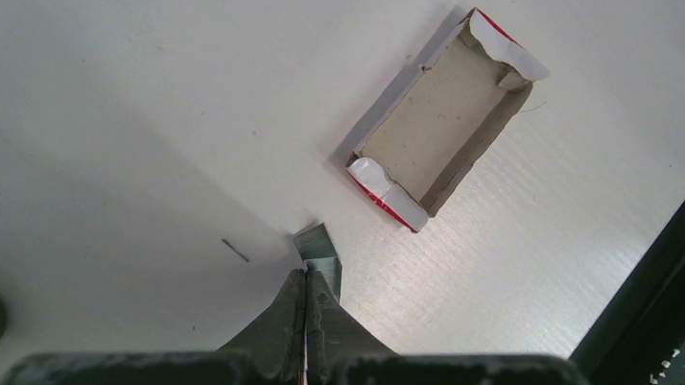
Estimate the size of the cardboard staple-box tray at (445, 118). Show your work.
True size ≈ 8.1 cm
Edges: (377, 202), (510, 37)
Size in the image = √((510 - 377)² + (202 - 37)²) = 212 px
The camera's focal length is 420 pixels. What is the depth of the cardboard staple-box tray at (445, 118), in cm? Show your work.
Depth = focal length × true size / size in the image = 420 × 8.1 / 212 = 16.0 cm
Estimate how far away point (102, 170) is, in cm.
14.0
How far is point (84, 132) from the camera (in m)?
0.14
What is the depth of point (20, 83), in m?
0.13
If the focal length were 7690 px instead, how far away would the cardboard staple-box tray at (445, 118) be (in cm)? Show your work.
Depth = focal length × true size / size in the image = 7690 × 8.1 / 212 = 293.8 cm
